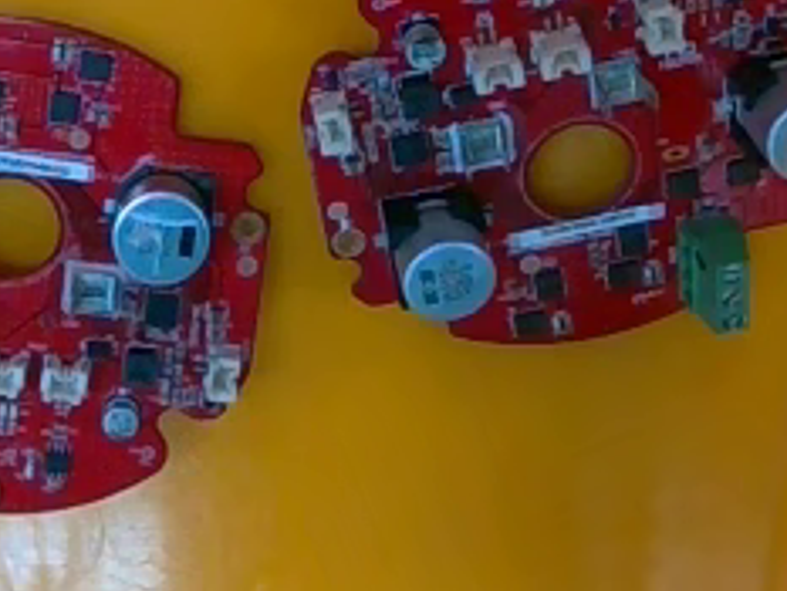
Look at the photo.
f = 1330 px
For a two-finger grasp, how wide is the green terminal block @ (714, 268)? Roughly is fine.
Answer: Around 1 cm
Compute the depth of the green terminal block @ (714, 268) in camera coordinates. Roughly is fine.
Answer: Around 23 cm
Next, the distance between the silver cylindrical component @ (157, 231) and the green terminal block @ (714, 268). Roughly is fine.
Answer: Around 10 cm
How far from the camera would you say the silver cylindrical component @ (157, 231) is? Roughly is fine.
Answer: Around 22 cm
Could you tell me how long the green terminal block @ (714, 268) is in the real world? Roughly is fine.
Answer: Around 2 cm
